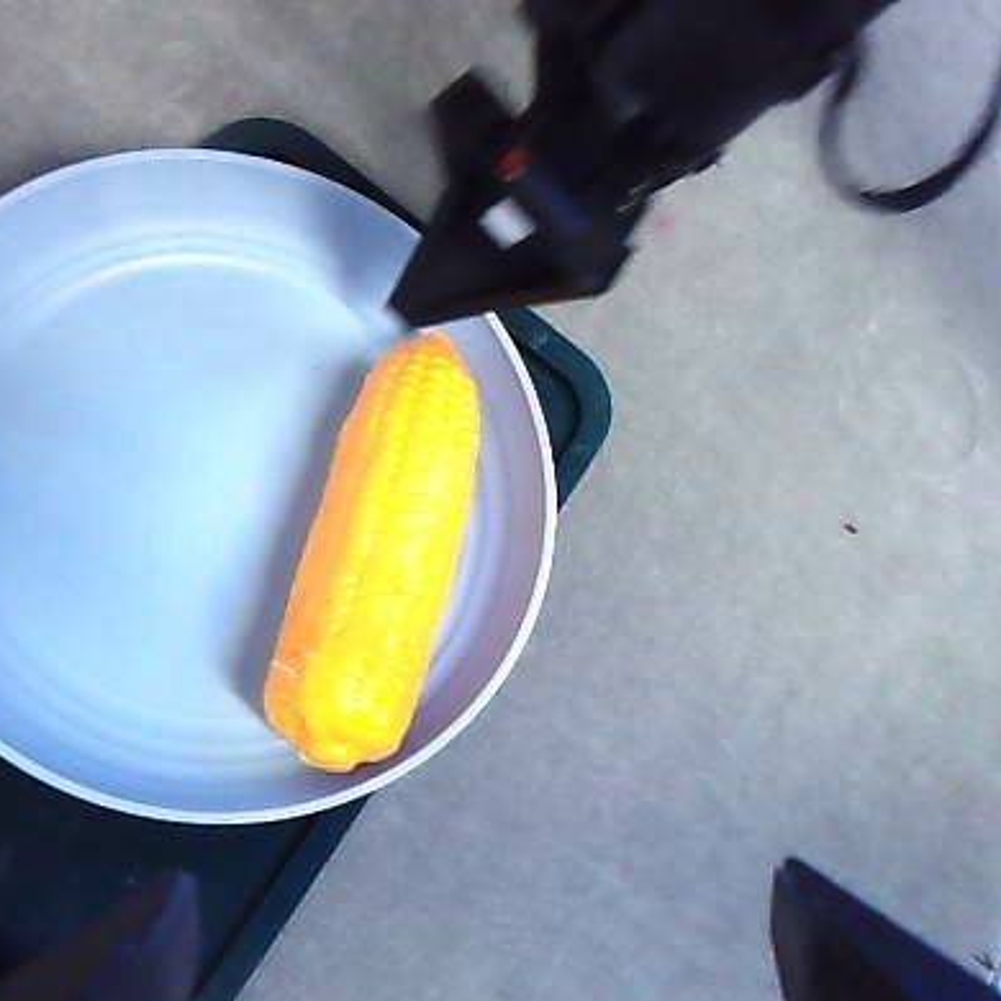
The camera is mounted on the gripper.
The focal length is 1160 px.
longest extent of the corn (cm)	13.9
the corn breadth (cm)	4.7
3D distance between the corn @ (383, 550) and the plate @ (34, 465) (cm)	11.0
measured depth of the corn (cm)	33.5
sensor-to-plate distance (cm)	35.0
